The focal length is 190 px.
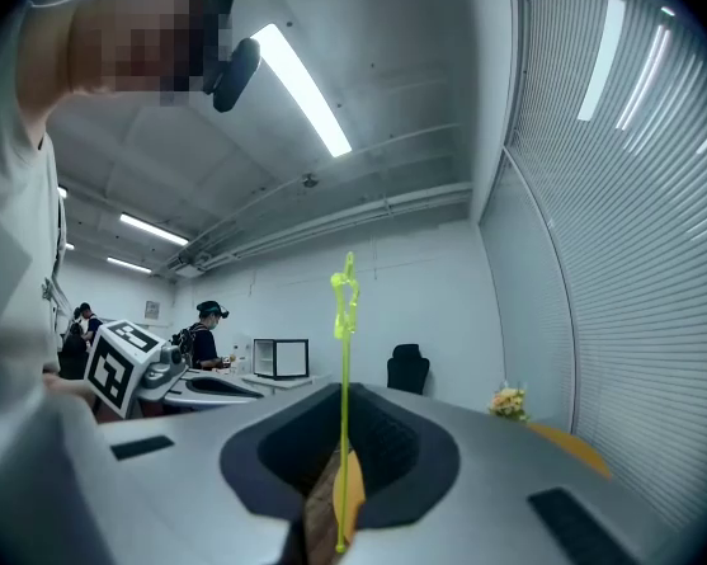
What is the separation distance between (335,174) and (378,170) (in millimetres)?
625

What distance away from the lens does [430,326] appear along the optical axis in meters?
2.17

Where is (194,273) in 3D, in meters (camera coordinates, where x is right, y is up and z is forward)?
(-4.031, 0.249, 3.992)

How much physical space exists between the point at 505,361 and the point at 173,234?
195.98 inches

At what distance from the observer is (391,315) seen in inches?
94.15

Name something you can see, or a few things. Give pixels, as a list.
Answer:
- star stick [345,362]

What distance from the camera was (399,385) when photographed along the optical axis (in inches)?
77.82

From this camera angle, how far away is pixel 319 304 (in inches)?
110.53

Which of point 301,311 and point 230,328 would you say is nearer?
point 301,311

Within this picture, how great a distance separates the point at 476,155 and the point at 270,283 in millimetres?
3449

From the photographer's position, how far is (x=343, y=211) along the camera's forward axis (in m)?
2.33

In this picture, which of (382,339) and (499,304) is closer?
(499,304)

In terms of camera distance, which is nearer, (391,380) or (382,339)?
(391,380)

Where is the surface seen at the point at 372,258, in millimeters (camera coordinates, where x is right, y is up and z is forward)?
(271, 342, 2688)

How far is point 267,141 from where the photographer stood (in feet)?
6.97

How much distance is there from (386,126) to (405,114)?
28.4 centimetres

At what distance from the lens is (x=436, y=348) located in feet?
6.83

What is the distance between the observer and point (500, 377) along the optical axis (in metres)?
1.66
